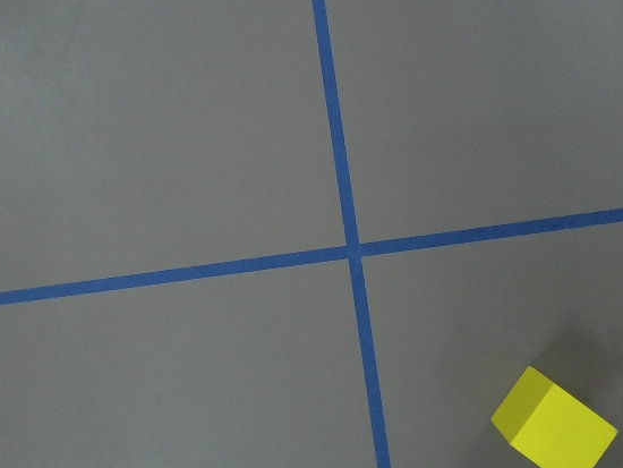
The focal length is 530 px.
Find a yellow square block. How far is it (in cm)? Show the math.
Position in the image: (559, 433)
Edges: (530, 458), (574, 398)
Size in pixels = √((574 − 530)² + (458 − 398)²) = 74 px
True size ≈ 4.8 cm
Distance = focal length × true size / size in pixels = 530 × 4.8 / 74 = 34.4 cm
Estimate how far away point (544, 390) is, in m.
0.347
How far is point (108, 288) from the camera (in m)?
0.418
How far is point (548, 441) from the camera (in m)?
0.339
